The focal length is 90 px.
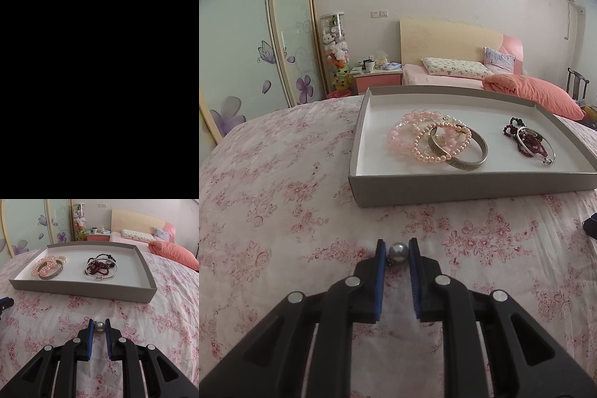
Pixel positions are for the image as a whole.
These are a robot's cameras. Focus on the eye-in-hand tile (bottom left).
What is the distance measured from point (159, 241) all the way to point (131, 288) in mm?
1226

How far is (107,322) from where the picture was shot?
110mm

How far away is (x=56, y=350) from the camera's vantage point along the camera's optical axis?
0.213ft

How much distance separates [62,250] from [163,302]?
13.38 inches

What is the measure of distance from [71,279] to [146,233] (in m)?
2.14

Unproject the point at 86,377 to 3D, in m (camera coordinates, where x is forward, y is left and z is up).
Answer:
(0.082, 0.015, -0.094)

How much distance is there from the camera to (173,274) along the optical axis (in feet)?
0.68

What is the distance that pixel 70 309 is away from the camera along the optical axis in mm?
143

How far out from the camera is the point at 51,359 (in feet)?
0.17

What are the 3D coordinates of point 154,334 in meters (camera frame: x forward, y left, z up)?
(0.114, -0.080, -0.053)

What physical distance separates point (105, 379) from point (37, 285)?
185 mm

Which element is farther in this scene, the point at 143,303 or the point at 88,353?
the point at 143,303

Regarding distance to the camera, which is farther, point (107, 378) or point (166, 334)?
point (166, 334)

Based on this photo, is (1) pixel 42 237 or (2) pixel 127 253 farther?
(1) pixel 42 237

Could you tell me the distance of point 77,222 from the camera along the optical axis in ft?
4.72

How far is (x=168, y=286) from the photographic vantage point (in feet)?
0.58

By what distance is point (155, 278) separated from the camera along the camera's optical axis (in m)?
0.20
